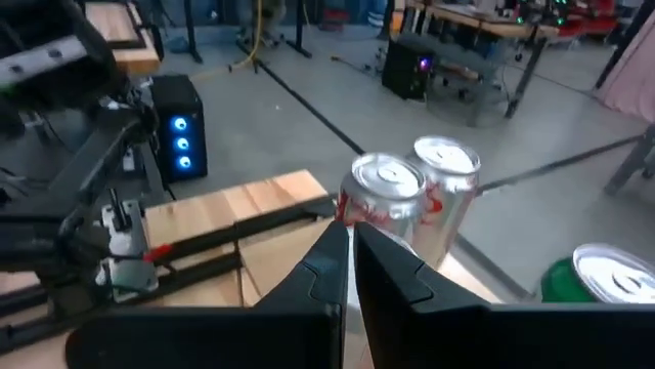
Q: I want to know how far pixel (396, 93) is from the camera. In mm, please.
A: 3338 mm
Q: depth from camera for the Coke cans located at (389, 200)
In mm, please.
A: 224 mm
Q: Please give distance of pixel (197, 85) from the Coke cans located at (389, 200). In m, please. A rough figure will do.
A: 3.24 m
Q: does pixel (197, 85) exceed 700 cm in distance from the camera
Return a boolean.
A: false
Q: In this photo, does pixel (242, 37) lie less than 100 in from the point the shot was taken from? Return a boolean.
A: false
